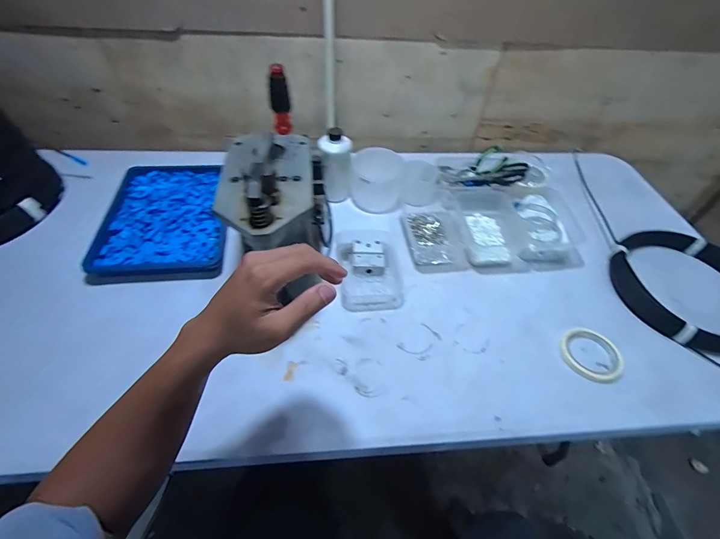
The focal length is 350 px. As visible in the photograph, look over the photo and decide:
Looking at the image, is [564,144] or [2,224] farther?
[564,144]

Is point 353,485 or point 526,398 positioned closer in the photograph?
point 526,398

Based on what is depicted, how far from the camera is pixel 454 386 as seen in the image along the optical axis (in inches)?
21.72

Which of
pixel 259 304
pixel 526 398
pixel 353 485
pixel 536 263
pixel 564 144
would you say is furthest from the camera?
pixel 564 144

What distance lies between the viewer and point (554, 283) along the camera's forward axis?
0.695 metres

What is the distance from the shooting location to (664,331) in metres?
0.624

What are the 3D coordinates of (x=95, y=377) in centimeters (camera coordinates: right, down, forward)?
(-42.1, 17.2, 55.5)

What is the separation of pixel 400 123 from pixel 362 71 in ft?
0.634

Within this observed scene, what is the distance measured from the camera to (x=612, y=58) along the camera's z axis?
0.952 meters

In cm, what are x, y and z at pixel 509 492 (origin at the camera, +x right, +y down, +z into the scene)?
(46.3, 69.0, 108.1)

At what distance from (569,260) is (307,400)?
0.602 meters

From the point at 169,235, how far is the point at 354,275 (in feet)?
1.277

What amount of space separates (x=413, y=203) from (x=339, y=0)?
0.457 meters

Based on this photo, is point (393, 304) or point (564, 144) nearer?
point (393, 304)

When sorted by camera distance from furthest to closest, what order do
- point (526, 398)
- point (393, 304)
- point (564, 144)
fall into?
point (564, 144)
point (393, 304)
point (526, 398)

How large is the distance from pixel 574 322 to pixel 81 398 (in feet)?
2.718

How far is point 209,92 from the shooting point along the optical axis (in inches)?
36.00

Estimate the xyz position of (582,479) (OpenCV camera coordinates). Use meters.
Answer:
(0.732, 0.692, 1.149)

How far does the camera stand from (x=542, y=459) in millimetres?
1161

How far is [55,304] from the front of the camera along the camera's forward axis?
2.020ft

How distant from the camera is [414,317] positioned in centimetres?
63.6

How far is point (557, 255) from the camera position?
737 mm

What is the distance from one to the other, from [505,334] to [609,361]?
0.559 feet
